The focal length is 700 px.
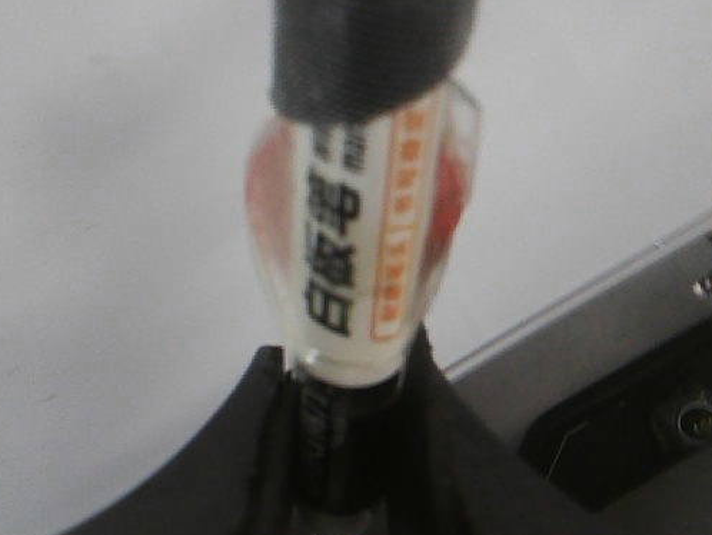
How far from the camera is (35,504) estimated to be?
1.041 feet

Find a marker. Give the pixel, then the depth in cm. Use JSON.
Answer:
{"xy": [365, 235], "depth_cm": 8.6}

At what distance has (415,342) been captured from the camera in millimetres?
113

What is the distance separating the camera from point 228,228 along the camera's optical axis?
0.252m

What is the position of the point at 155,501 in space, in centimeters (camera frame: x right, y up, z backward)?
(-2.1, -2.5, -7.5)

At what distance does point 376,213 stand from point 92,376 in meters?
0.223

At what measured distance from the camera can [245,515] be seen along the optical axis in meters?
0.072

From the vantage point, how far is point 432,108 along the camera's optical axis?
0.077 metres

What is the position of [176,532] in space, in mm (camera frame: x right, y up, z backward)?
(-17, -25, -67)

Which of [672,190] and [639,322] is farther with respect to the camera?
[639,322]

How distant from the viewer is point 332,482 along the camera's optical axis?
4.40 inches

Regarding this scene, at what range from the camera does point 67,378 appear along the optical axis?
0.270m

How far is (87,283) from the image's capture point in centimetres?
24.1

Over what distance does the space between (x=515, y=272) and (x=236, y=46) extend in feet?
0.664

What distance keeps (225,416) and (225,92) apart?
0.452 feet

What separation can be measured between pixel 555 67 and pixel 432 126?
20.6cm

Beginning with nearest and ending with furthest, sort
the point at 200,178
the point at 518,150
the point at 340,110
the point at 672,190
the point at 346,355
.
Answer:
1. the point at 340,110
2. the point at 346,355
3. the point at 200,178
4. the point at 518,150
5. the point at 672,190

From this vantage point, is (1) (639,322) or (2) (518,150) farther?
(1) (639,322)
